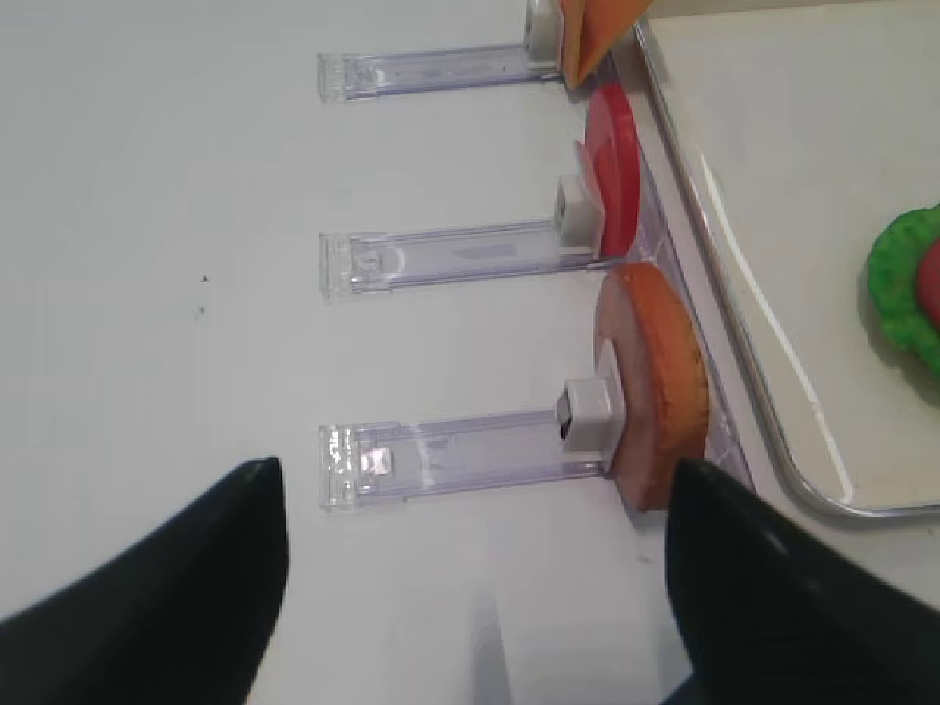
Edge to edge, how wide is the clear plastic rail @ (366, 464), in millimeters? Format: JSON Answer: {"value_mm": 33}
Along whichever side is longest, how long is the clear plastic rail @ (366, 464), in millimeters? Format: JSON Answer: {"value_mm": 109}
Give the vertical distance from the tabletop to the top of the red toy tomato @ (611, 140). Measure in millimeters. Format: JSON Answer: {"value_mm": 80}
